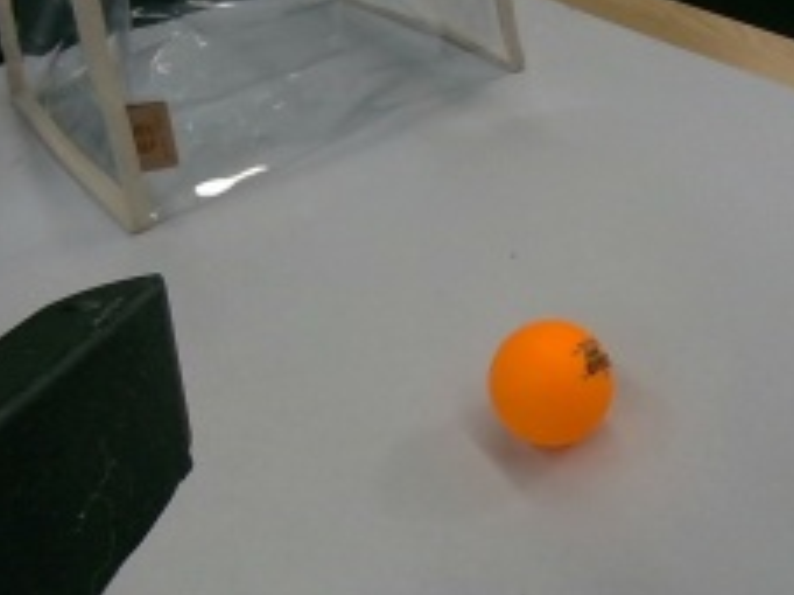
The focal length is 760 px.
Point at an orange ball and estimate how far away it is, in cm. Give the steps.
Position in the image: (547, 369)
Endpoints: (550, 320), (550, 446)
Size in the image = 446 - 320 = 126 px
Physical size ≈ 3.9 cm
Depth = focal length · physical size / size in the image = 760 · 3.9 / 126 = 23.5 cm
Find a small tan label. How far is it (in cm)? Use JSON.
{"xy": [148, 113], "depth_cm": 34.1}
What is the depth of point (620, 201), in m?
0.356
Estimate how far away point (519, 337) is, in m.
0.240
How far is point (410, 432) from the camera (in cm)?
25.9
